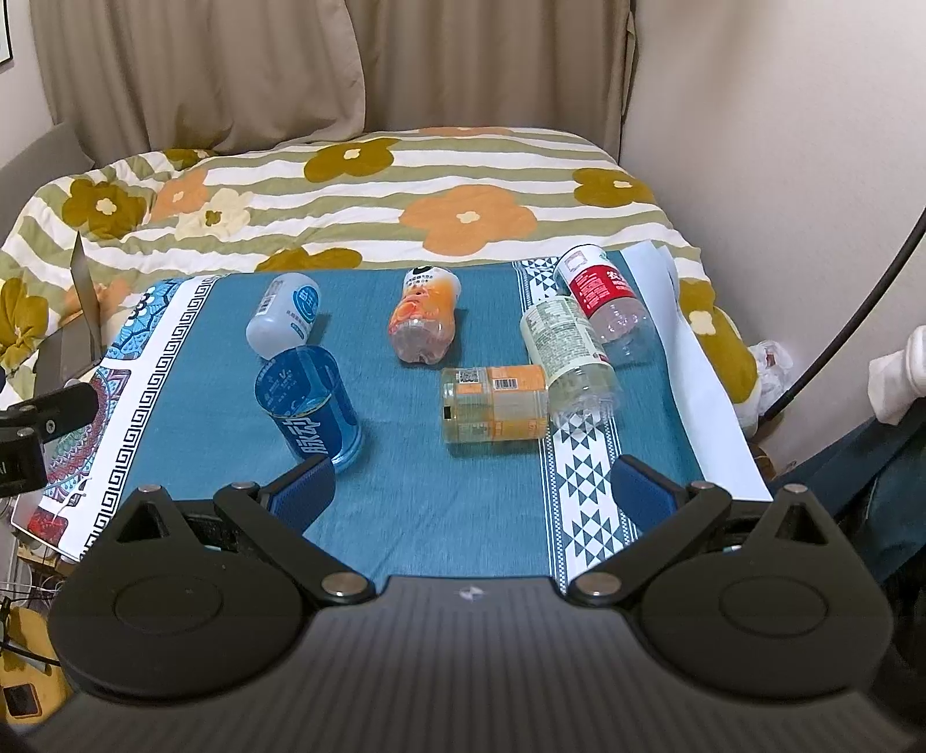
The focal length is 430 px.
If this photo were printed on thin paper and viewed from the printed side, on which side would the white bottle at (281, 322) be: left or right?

Left

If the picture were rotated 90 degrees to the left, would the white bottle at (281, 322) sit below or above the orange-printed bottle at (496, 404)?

Below

